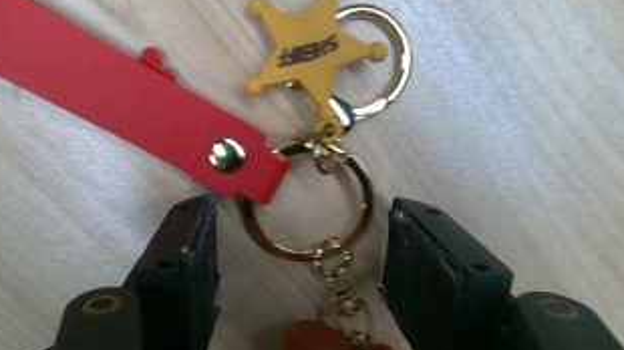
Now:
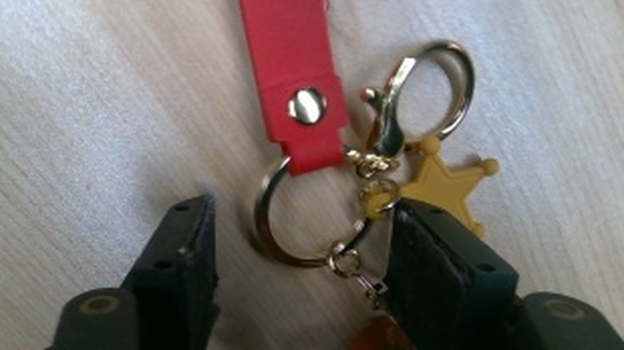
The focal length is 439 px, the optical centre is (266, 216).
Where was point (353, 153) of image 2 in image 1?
moved
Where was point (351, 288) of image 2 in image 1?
hidden
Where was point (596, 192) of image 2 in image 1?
[426, 139]
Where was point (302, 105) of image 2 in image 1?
moved
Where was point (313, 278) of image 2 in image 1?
hidden
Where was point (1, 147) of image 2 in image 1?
out of view
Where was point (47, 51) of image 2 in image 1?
out of view
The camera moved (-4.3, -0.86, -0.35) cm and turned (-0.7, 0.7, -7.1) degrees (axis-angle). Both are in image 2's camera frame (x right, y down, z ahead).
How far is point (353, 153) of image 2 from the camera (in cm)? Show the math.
Same point in image 1: it moved, so can't triangulate
Estimated depth ≈ 9.9 cm
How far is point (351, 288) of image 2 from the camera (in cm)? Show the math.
Same point in image 1: hidden, so can't triangulate
Estimated depth ≈ 11.3 cm
